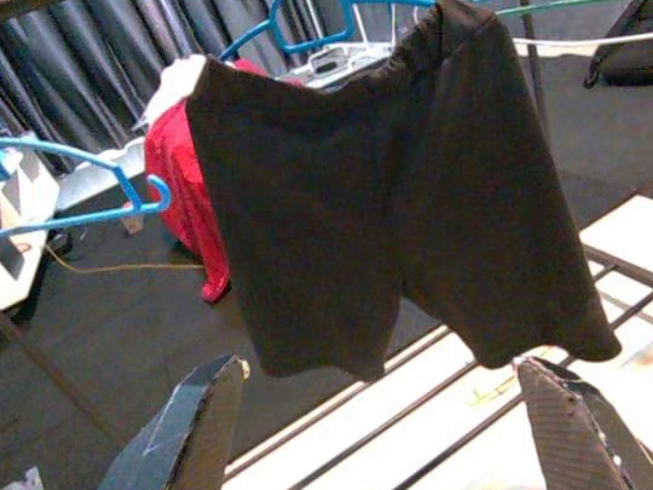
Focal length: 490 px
Operator: Say whether the surface at <399, 50> sits closer to the lens than the surface at <342, 439> does.
(a) No
(b) Yes
Robot: (b) Yes
Operator: Need depth of the surface at <435, 69> from the camera.
(a) 82cm
(b) 160cm
(c) 42cm
Robot: (c) 42cm
Operator: I want to know how far the surface at <518, 80> is from the camera.
(a) 67cm
(b) 41cm
Robot: (b) 41cm
Operator: please estimate depth for the surface at <600, 317>
(a) 25cm
(b) 49cm
Robot: (b) 49cm
Operator: Along the viewing direction, how far away is the surface at <455, 421>?
(a) 450cm
(b) 87cm
(c) 260cm
(d) 150cm
Robot: (b) 87cm
